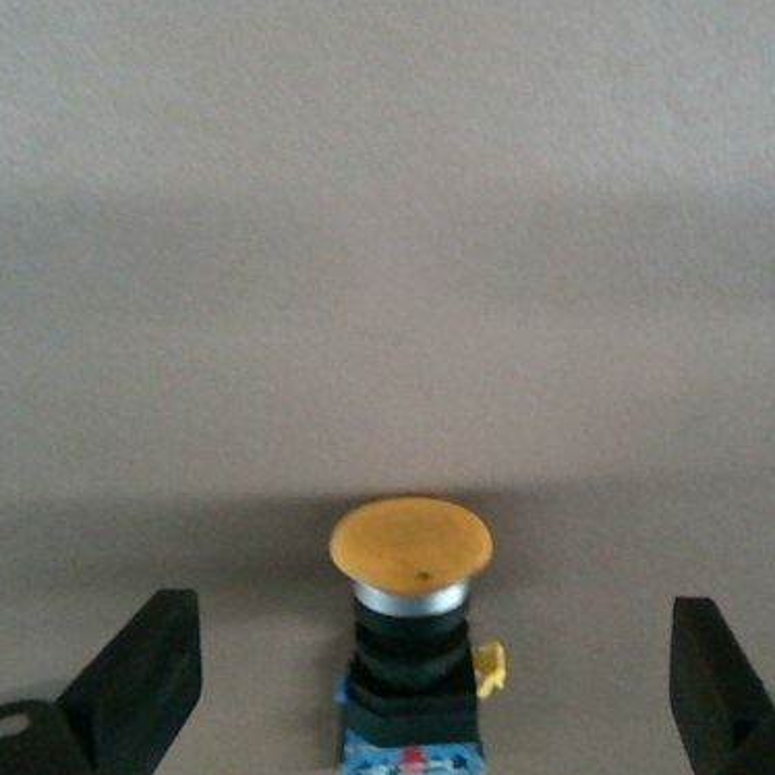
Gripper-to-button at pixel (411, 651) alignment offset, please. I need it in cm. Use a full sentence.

The alignment correction needed for the button at pixel (411, 651) in the gripper's frame is 0.8 cm to the left and 1.5 cm down.

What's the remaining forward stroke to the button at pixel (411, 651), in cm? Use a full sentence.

In the pointing direction, the distance still to close between the jaws and the button at pixel (411, 651) is 2.5 cm.

